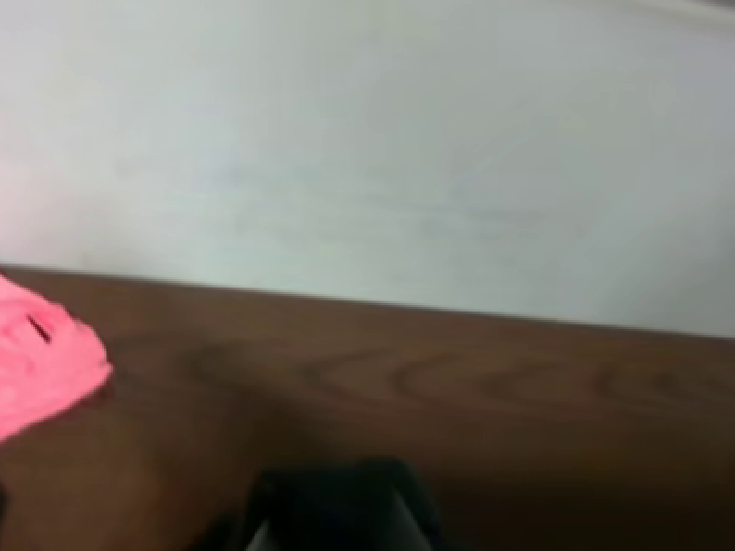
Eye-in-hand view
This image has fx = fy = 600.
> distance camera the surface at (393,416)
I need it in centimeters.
The depth is 58 cm.
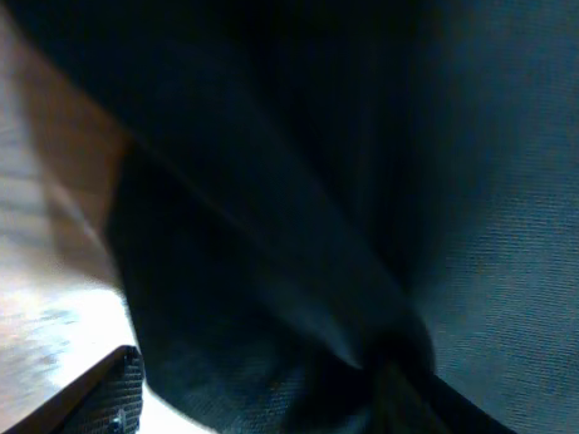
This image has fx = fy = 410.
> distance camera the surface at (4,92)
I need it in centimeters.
The depth is 8 cm.
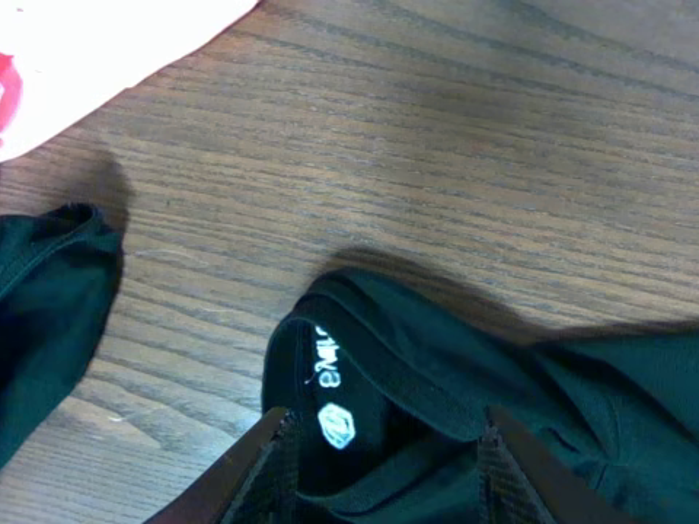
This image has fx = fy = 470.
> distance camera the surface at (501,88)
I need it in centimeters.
The depth is 21 cm.
